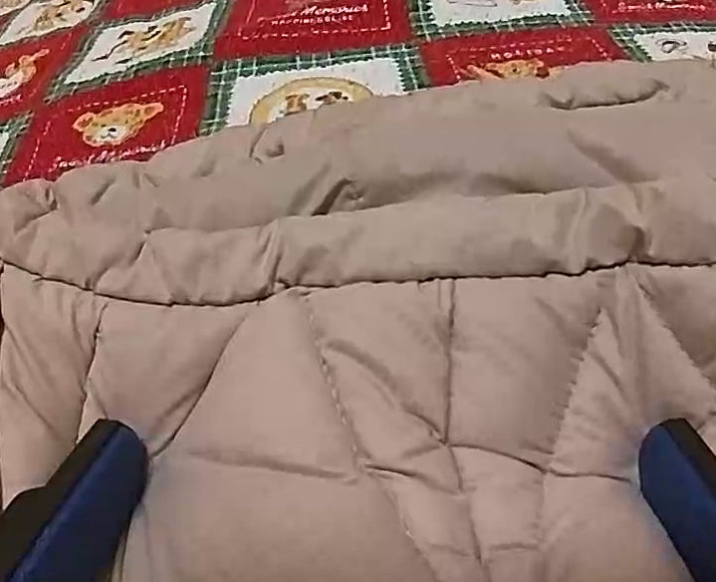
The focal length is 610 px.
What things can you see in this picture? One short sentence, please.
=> A puffy beige quilted item lies on a red, white and green patterned fabric with bears on it, with two dark blue gripper fingers at the edges.
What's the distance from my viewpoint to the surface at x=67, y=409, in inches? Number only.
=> 4.3
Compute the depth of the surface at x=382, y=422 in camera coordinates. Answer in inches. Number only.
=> 3.9
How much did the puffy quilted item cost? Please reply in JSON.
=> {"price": null, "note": "The photo can't show what it cost."}
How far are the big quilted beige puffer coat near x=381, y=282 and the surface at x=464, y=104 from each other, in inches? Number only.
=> 1.8
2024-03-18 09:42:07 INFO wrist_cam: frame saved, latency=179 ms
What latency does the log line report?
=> 179 ms
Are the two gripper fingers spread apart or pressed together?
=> They are spread apart, with a wide gap between them.
